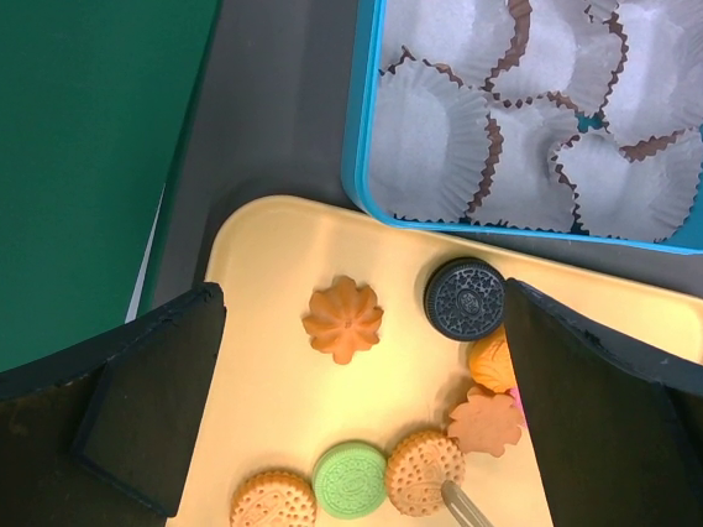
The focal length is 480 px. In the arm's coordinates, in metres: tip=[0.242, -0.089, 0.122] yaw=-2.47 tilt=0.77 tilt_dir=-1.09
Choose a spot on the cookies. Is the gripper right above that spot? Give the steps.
Cookies: pixel (342, 319)
Spot straight below the gripper: (327, 243)
Gap right in the image ~ 0.007 m
Gap up in the image ~ -0.040 m
Image right, in the arm's axes = (cos(yaw), sin(yaw)) = (cos(-2.47), sin(-2.47)) = (-0.783, -0.622)
Image up, in the arm's axes = (-sin(yaw), cos(yaw)) = (0.622, -0.783)
Move = gap right * image right + gap up * image up = 0.007 * (-0.783, -0.622) + (-0.040) * (0.622, -0.783) = (-0.030, 0.027) m
Target = tip + move = (0.242, -0.089) + (-0.030, 0.027) = (0.212, -0.062) m
Length of the move = sqrt((-0.030)**2 + 0.027**2) = 0.040 m
Lined up (within 0.02 m)? 0.040 >= 0.02, so no
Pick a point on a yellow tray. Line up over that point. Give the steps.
Yellow tray: pixel (272, 292)
Spot straight below the gripper: (327, 243)
Gap right in the image ~ -0.028 m
Gap up in the image ~ -0.026 m
Image right, in the arm's axes = (cos(yaw), sin(yaw)) = (cos(-2.47), sin(-2.47)) = (-0.783, -0.622)
Image up, in the arm's axes = (-sin(yaw), cos(yaw)) = (0.622, -0.783)
Move = gap right * image right + gap up * image up = -0.028 * (-0.783, -0.622) + (-0.026) * (0.622, -0.783) = (0.006, 0.038) m
Target = tip + move = (0.242, -0.089) + (0.006, 0.038) = (0.248, -0.051) m
Length of the move = sqrt(0.006**2 + 0.038**2) = 0.038 m
Lined up already (within 0.02 m)? 0.038 >= 0.02, so no
